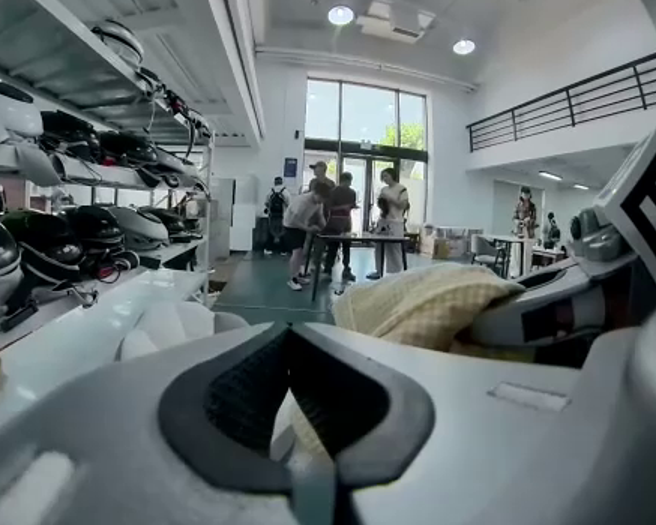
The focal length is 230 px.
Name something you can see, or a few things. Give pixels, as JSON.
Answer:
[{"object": "cloth", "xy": [424, 303]}]

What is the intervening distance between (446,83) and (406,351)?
7.08 metres

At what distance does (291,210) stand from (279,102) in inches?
132.49

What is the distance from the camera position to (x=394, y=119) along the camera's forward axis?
5.17m

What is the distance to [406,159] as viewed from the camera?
18.063 ft

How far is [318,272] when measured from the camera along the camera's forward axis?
256.3cm

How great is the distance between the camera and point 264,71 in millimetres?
3911

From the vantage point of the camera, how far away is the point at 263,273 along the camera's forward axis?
3350mm

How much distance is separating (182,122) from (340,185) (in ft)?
7.25

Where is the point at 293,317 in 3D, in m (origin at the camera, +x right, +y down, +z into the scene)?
(-0.315, 0.525, 2.158)

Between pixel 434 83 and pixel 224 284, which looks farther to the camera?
pixel 434 83

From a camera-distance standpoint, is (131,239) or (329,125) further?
(329,125)

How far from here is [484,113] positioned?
182.49 inches

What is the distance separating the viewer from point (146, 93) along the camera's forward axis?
1.937 feet

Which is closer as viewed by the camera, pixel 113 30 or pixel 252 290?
pixel 113 30

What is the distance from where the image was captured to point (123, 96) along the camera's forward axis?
61.3 cm

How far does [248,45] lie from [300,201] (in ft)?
6.09

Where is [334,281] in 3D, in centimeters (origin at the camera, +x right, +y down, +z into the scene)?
(8.7, 26.5, 325.9)
